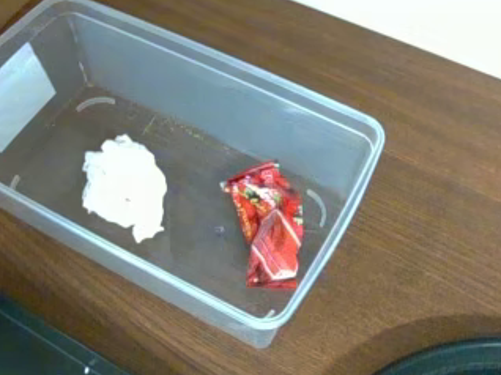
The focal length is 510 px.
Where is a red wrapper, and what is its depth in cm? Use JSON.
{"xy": [265, 196], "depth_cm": 42.8}
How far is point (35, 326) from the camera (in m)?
0.400
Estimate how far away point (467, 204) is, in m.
0.466
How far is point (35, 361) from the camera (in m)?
0.397
